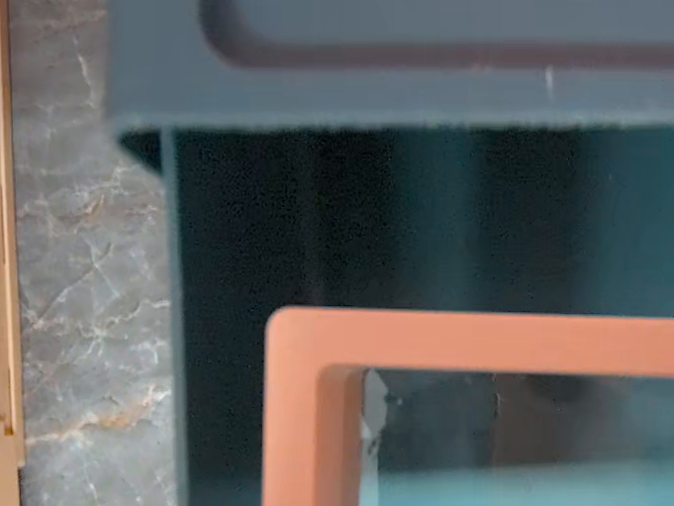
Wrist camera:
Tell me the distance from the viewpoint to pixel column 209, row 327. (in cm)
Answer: 10.7 cm
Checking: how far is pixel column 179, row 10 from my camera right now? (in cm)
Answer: 9.2 cm
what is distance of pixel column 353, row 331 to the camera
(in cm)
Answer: 8.5 cm
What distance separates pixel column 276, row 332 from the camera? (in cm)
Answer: 8.8 cm
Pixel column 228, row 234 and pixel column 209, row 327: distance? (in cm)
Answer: 1.6 cm
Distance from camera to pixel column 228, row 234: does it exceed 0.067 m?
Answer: yes
